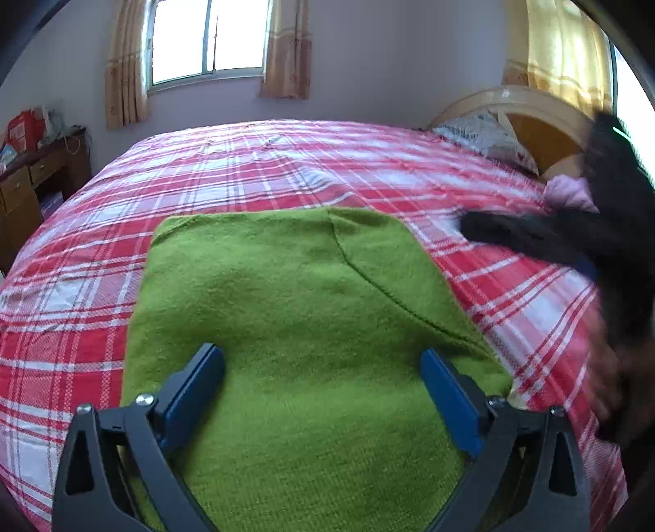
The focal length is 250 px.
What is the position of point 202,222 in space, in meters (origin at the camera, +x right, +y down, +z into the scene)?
(-0.097, -0.046, 0.188)

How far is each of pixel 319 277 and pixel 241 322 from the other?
0.168 ft

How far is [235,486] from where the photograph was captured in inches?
2.41

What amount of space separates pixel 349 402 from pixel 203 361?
6.3 cm

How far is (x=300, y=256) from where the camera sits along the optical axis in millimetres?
160

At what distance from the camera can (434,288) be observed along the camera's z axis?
13.9 centimetres

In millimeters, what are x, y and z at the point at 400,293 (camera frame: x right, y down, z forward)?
(45, 8, 136)

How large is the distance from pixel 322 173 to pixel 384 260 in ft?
0.892

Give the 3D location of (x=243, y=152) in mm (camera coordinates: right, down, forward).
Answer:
(-171, -286, 496)

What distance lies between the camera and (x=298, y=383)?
0.326 ft

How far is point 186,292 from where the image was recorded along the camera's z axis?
0.417 ft

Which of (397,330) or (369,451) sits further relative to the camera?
(397,330)

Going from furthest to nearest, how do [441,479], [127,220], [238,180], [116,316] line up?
[238,180]
[127,220]
[116,316]
[441,479]

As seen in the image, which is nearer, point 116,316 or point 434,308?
point 434,308

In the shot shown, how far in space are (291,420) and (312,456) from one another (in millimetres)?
17

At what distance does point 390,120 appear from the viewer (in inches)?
72.46

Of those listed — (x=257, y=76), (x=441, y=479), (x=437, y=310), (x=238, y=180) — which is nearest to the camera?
(x=441, y=479)

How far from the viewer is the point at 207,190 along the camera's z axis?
1.060ft

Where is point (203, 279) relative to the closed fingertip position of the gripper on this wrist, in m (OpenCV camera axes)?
(-0.068, -0.034, 0.005)

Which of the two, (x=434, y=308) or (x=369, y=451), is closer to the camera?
(x=369, y=451)

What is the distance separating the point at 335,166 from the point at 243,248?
33.7cm

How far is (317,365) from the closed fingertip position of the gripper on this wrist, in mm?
25

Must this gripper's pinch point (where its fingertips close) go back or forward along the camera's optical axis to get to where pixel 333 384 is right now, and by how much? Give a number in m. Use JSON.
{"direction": "back", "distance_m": 0.031}

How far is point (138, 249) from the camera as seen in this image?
0.693 feet

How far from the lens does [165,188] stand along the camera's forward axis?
1.083ft

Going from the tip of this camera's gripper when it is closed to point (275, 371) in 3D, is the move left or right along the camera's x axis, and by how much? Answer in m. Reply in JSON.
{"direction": "left", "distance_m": 0.019}

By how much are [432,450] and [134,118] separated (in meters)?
2.140
